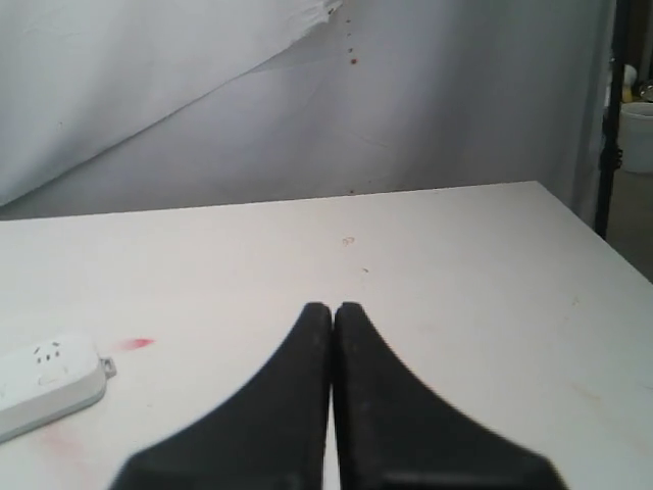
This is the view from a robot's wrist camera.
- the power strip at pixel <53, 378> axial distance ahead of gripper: 20 centimeters
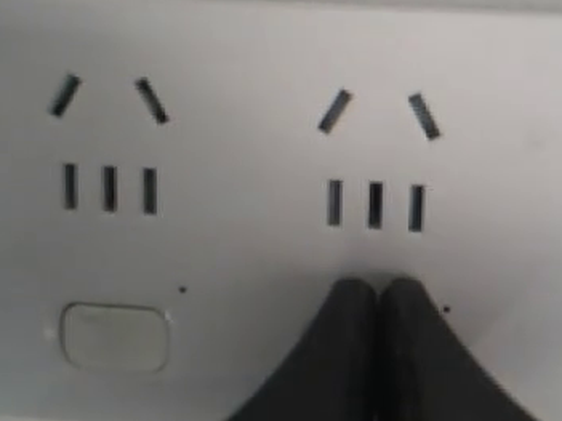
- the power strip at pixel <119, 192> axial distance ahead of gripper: 1 centimeter
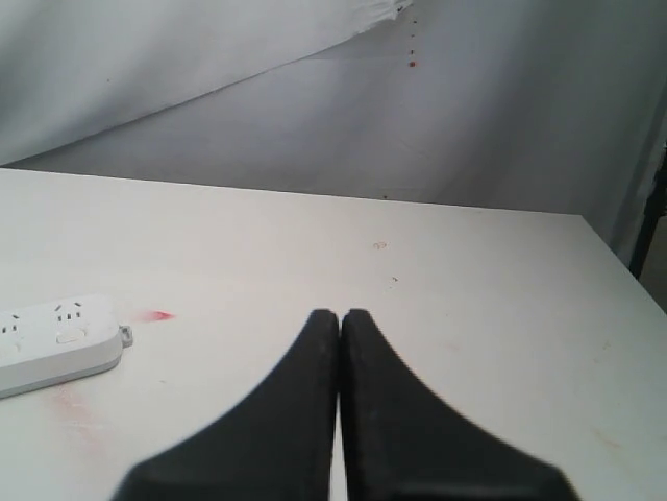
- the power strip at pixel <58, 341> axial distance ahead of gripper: 21 centimeters
